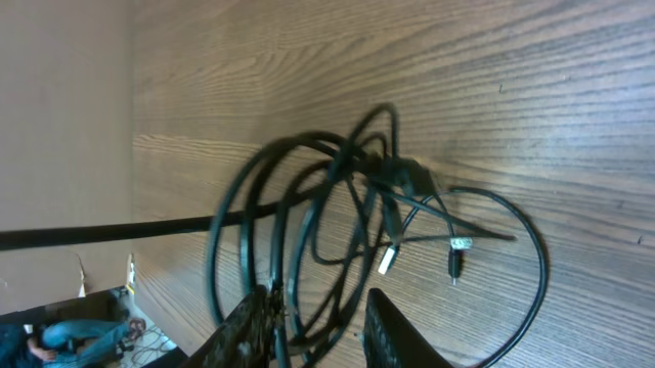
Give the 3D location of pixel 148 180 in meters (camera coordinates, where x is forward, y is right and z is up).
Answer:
(0.736, -0.391, 0.005)

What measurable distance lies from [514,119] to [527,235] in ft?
0.30

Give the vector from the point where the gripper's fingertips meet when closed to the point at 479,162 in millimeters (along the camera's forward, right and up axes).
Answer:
(182, 130, 52)

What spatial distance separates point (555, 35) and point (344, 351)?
0.37 m

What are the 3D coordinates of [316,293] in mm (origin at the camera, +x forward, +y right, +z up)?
(409, -10, -137)

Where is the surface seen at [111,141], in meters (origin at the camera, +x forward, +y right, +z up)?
(0.767, -0.497, 0.095)

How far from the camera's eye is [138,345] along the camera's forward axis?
3.10m

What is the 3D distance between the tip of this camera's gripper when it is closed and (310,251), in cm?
32.1

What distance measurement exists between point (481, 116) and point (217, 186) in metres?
0.42

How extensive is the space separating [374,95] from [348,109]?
3.4 cm

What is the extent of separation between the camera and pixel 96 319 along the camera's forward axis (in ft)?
10.85

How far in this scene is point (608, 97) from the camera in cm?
22.0

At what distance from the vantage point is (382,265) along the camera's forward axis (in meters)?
0.34

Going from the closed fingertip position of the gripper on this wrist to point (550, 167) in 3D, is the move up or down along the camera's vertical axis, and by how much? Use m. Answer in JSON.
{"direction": "up", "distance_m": 0.046}

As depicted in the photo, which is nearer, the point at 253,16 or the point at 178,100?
the point at 253,16

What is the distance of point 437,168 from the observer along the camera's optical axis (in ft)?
0.99

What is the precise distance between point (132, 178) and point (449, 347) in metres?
0.78

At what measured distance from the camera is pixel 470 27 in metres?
0.28

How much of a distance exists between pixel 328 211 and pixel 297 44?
210mm

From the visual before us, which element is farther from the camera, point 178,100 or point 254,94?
point 178,100

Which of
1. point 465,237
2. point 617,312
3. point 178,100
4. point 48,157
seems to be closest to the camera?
point 617,312

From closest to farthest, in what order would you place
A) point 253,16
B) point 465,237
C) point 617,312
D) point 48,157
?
point 617,312
point 465,237
point 253,16
point 48,157

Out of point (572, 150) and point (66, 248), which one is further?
point (66, 248)

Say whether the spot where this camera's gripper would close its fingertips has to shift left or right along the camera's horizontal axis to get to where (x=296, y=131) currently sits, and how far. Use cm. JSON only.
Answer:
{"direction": "left", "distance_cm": 3.5}

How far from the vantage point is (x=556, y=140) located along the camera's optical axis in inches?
9.47

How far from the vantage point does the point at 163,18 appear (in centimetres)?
65.7

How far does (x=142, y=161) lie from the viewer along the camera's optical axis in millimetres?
753
